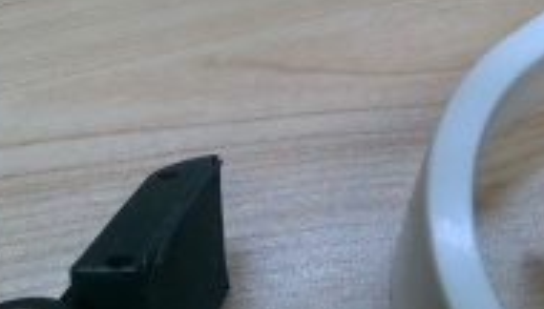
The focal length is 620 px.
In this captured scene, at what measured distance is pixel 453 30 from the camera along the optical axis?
0.438 feet

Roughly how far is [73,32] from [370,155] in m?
0.071

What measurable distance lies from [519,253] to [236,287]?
5.0 centimetres

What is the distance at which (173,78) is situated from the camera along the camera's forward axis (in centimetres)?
13.2

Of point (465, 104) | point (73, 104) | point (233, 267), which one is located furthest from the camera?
point (73, 104)

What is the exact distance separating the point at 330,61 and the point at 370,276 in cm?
4.8

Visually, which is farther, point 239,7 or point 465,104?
point 239,7

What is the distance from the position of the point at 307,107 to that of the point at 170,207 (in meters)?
0.053

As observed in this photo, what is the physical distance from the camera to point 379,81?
127 millimetres

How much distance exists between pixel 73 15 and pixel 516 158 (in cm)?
10.0

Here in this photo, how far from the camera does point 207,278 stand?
85 millimetres

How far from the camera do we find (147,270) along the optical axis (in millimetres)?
67

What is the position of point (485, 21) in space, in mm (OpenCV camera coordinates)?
(47, -30, 134)

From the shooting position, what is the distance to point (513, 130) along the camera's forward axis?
4.68 inches

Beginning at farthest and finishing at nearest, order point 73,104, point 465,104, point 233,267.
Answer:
point 73,104
point 233,267
point 465,104

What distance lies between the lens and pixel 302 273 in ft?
0.351

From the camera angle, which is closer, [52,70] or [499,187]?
[499,187]

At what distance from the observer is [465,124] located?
0.250ft

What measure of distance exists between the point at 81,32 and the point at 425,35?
75 mm

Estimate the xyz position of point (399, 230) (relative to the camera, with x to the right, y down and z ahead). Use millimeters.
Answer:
(23, 14, 110)

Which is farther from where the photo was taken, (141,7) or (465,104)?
(141,7)

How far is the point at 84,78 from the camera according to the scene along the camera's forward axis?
13.3cm

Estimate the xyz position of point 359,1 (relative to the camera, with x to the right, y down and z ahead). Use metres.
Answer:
(0.020, -0.034, 0.140)
